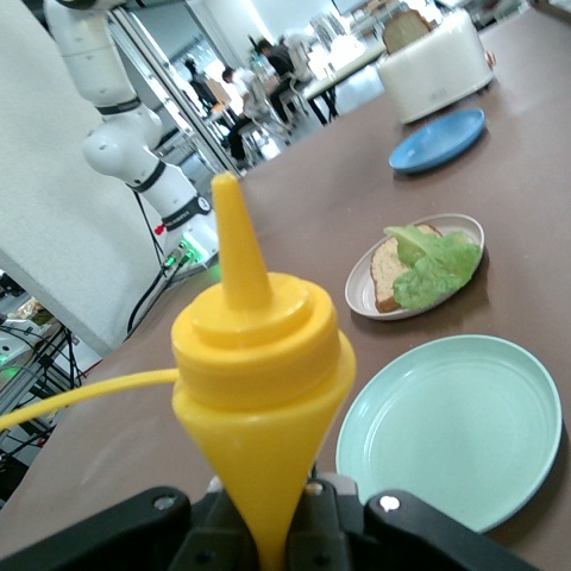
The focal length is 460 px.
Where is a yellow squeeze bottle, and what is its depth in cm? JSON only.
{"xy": [264, 356], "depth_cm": 8.8}
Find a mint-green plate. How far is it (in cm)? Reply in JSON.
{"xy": [455, 427], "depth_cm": 39.8}
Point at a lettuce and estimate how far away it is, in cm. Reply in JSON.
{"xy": [441, 262], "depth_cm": 53.4}
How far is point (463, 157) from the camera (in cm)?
82.3
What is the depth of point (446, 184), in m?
0.779
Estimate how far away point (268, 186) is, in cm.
145.8
